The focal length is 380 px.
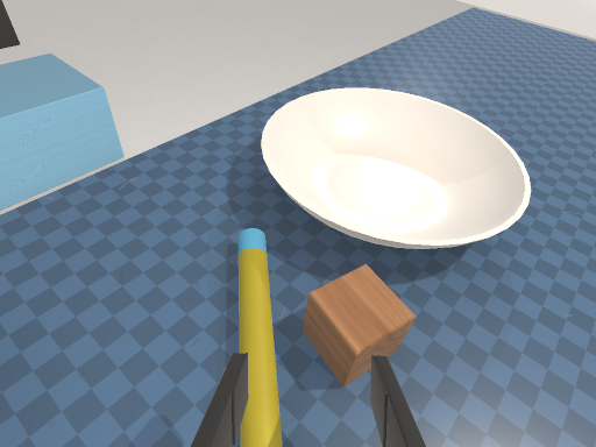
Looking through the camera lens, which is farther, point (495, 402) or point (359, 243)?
point (359, 243)

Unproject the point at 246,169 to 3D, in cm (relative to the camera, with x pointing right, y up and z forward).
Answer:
(-3.4, 3.6, 25.1)

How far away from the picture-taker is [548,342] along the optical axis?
17.6cm

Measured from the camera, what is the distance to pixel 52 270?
182mm

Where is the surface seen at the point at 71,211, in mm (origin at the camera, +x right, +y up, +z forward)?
(-127, 7, 211)

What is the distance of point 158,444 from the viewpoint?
0.134m

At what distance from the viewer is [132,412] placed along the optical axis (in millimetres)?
141

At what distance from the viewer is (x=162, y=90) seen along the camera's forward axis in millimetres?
2072

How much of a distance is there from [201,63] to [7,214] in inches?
95.02

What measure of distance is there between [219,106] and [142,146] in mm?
496

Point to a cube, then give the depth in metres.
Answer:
(355, 323), 0.141 metres

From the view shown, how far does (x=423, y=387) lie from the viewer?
0.157 meters

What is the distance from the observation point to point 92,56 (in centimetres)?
230.2

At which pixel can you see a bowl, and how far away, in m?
(395, 168), 0.259 m

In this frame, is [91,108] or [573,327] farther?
[91,108]

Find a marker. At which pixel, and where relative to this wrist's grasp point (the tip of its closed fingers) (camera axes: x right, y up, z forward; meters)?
(257, 343), offset (-0.019, -0.002, 0.036)

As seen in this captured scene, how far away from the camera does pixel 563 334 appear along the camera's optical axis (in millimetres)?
180

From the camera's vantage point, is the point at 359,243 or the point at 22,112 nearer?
the point at 359,243

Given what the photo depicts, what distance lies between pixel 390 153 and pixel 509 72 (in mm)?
242

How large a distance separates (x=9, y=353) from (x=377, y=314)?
0.486ft
